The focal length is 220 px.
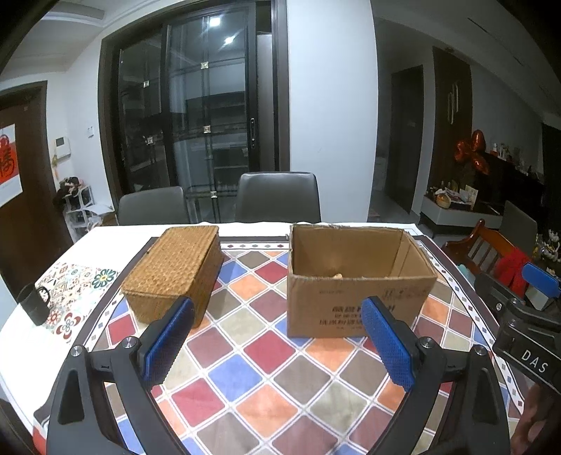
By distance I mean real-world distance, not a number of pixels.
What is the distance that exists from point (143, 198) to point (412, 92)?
3307 mm

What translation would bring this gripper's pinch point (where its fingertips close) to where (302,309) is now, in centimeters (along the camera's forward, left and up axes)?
(17.8, -3.7, -7.2)

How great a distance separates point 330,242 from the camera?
0.411 m

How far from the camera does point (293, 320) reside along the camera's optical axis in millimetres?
327

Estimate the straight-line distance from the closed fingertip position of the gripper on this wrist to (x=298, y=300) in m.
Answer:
0.180

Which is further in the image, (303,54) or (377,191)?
(377,191)

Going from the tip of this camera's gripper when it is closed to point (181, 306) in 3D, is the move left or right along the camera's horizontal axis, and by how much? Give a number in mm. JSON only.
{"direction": "left", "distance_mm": 49}

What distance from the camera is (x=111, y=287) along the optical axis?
1.491 ft

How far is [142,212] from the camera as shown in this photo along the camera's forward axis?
824mm

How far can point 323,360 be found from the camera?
0.313 meters

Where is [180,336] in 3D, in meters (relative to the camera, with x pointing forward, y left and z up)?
(0.089, 0.047, -0.048)

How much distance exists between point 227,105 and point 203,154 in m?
0.407

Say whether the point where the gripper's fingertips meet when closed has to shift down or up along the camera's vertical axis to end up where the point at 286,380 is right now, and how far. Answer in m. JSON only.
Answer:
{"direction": "down", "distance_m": 0.189}

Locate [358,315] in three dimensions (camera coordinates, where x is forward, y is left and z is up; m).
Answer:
(0.308, -0.127, -0.121)

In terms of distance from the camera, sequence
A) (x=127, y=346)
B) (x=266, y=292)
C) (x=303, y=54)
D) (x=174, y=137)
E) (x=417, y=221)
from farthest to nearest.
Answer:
(x=417, y=221)
(x=174, y=137)
(x=303, y=54)
(x=266, y=292)
(x=127, y=346)

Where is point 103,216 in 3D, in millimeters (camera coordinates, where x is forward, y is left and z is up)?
(1466, 1565, 191)

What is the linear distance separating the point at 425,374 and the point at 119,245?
873 mm

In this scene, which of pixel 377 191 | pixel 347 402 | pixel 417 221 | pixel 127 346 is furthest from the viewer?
pixel 377 191

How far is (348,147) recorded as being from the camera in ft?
4.268

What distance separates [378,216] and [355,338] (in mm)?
1878

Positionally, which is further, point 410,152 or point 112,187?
point 410,152

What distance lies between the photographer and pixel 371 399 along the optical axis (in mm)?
239

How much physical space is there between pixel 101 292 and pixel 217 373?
1.386 feet

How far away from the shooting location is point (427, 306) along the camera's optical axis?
387 mm

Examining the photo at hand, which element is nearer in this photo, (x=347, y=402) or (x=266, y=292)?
(x=347, y=402)

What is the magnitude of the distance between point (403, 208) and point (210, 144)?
8.922 ft

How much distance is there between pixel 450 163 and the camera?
6.185ft
